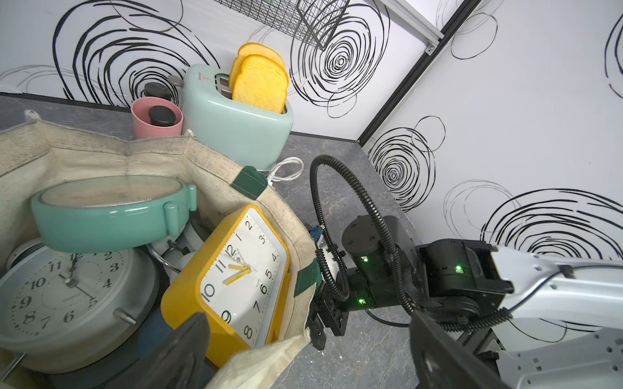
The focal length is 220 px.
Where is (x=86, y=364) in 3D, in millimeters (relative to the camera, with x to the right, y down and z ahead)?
(-204, 143, 198)

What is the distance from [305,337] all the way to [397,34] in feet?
2.640

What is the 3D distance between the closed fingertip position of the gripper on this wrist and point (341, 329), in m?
0.254

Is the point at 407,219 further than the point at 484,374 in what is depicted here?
Yes

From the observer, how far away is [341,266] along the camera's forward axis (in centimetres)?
31.4

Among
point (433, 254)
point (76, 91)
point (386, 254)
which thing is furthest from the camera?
point (76, 91)

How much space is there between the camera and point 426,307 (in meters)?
0.243

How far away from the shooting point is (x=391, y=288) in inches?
10.35

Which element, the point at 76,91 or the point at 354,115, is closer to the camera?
the point at 76,91

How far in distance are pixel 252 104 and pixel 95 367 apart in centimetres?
42.2

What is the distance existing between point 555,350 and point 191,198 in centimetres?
55.5

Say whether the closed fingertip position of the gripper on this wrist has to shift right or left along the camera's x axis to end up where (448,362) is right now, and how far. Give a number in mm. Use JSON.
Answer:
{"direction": "right", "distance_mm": 44}

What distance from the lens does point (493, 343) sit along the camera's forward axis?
0.631 meters

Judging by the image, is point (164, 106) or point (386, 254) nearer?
point (386, 254)

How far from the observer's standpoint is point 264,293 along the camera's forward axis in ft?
0.825

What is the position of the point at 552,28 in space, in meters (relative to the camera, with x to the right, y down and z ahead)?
(0.602, -0.392, 0.539)

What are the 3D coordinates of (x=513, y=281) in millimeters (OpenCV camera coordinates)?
(210, 82, 223)

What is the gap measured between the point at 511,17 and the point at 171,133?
906mm

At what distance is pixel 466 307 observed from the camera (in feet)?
0.732

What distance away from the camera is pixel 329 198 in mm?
652

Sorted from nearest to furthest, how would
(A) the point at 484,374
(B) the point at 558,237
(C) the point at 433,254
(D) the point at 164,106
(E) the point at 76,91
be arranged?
(A) the point at 484,374
(C) the point at 433,254
(D) the point at 164,106
(E) the point at 76,91
(B) the point at 558,237

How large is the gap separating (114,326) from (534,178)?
0.873 metres

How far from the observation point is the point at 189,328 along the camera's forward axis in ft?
0.266

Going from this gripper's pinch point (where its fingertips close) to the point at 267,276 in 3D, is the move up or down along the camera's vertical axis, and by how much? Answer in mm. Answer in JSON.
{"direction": "down", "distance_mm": 41}

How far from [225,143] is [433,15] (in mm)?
715

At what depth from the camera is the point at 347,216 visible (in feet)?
2.108

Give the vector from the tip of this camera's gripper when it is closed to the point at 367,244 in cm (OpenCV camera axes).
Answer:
(6.5, 0.0, 14.9)
